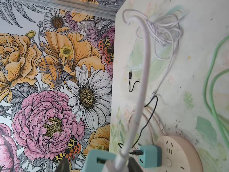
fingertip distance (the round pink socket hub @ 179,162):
10 inches
